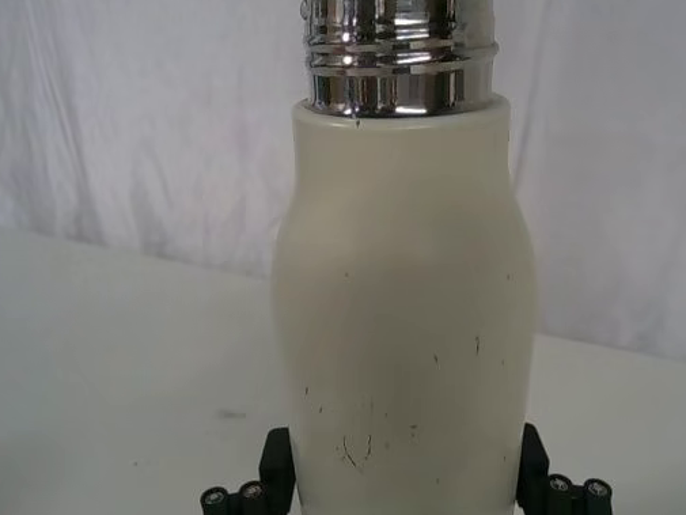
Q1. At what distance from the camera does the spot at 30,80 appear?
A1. 25.5 inches.

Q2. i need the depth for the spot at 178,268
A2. 21.4 inches.

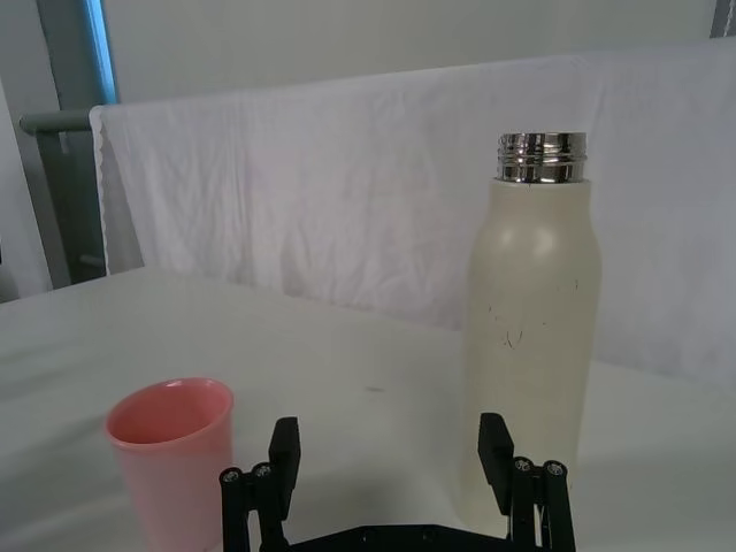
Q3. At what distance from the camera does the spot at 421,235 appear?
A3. 24.0 inches.

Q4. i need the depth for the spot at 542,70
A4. 19.0 inches.

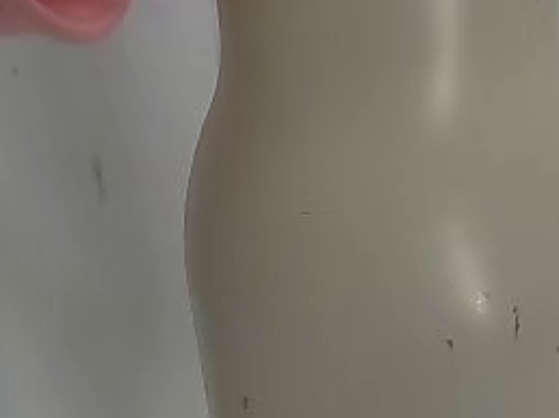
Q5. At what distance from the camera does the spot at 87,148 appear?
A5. 12.4 inches.

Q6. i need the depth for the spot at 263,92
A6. 4.7 inches.

